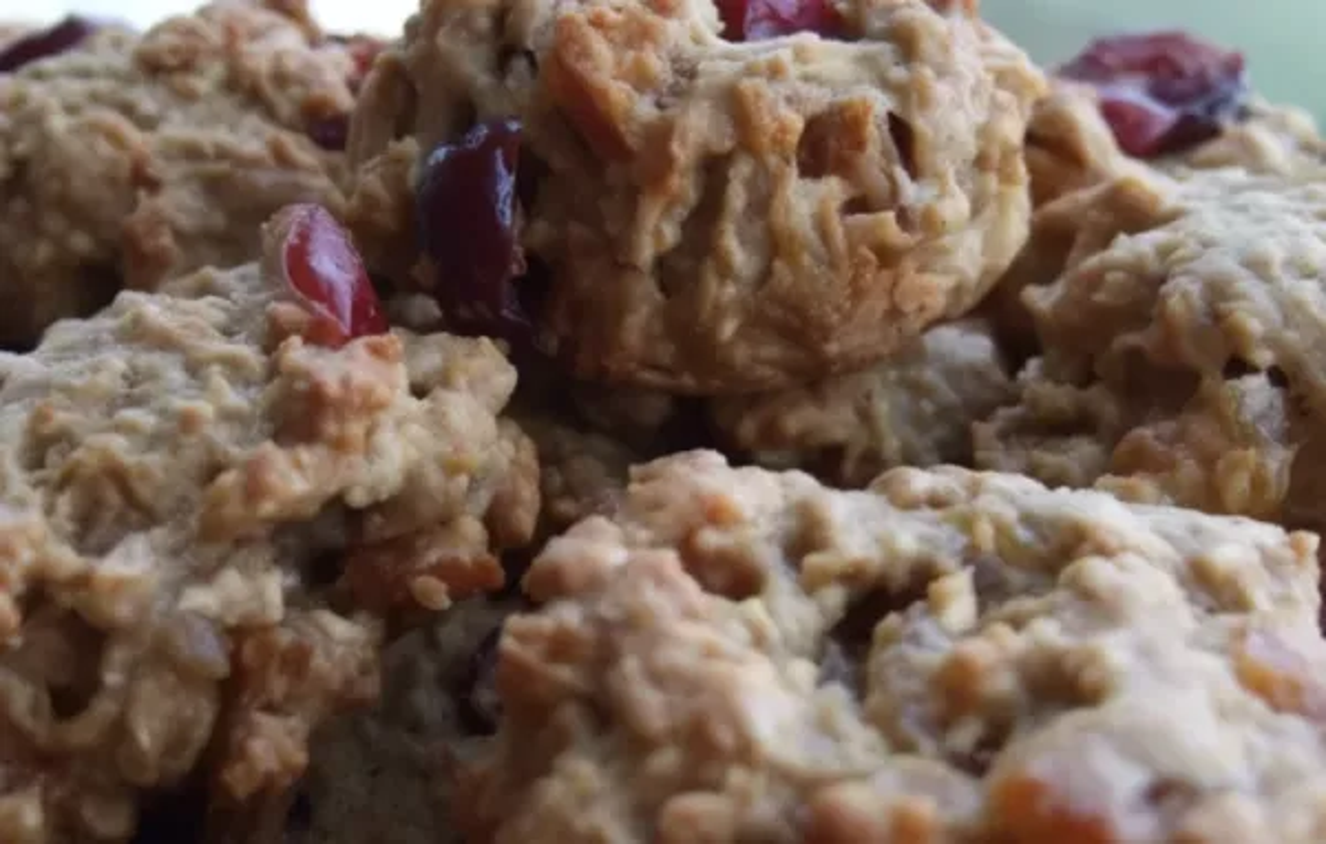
camera depth of the oatmeal cookie @ [878, 409] (millimetres): 187
the dried cranberry @ [478, 230] observed depth (millimetres): 175
true width of the dried cranberry @ [478, 230] (millimetres): 7
the dried cranberry @ [478, 230] long side (millimetres): 15
